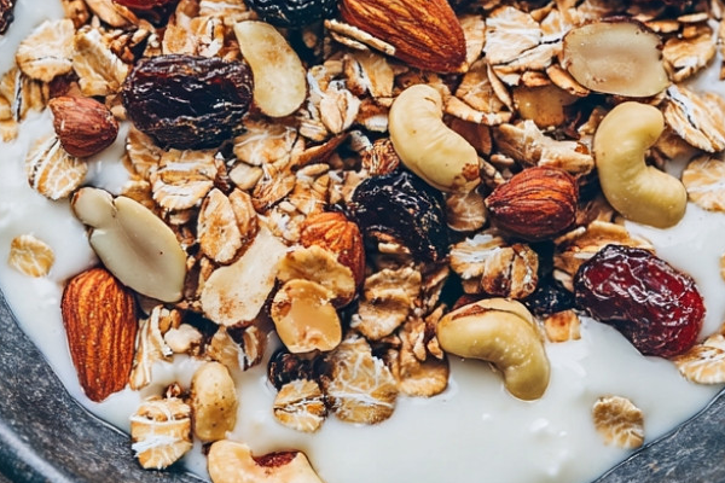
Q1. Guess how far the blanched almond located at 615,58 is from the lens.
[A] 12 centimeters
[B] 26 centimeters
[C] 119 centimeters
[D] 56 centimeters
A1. [B] 26 centimeters

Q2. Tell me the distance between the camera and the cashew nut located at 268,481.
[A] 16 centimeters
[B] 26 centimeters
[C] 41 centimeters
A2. [B] 26 centimeters

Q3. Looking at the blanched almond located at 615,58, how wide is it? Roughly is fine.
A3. 1 centimeter

